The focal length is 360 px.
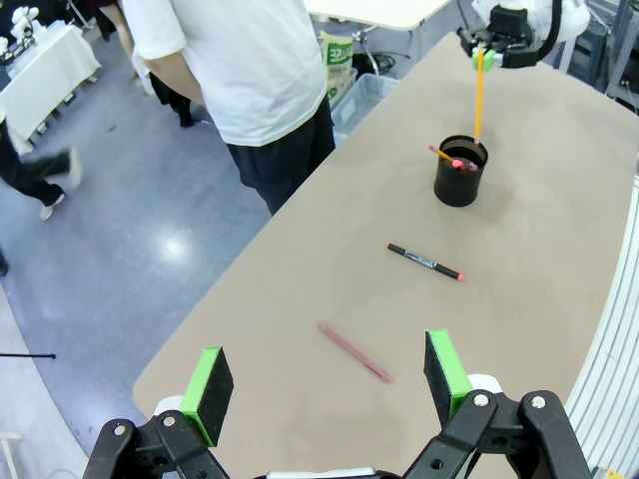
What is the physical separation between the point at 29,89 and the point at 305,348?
381.8 cm

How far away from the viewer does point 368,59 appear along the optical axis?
203.8 centimetres

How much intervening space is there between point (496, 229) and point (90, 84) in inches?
163.37

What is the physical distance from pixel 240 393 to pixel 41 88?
3.81m

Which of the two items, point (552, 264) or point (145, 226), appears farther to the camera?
point (145, 226)

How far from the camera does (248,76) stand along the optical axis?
74.1 centimetres

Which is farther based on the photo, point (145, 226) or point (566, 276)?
point (145, 226)

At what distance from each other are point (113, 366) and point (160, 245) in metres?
0.70

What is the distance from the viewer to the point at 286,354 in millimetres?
546

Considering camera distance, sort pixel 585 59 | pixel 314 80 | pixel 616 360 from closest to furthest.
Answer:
pixel 616 360
pixel 314 80
pixel 585 59

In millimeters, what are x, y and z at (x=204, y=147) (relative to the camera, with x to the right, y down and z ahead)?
(-736, -620, 2164)

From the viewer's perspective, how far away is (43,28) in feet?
8.75

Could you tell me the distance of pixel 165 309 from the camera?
167.2cm

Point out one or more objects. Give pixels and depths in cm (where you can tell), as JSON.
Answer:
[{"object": "orange pencil", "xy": [479, 95]}, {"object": "black mesh pen holder", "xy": [459, 175]}, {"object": "brownish-red pencil", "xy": [354, 351], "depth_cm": 52.9}]

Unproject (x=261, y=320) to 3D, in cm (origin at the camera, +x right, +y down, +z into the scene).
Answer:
(-9.7, 12.4, 57.8)

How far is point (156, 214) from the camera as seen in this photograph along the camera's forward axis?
1.97 m

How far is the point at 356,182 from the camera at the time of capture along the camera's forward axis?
2.213 feet

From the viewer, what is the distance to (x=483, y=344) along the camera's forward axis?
0.50m
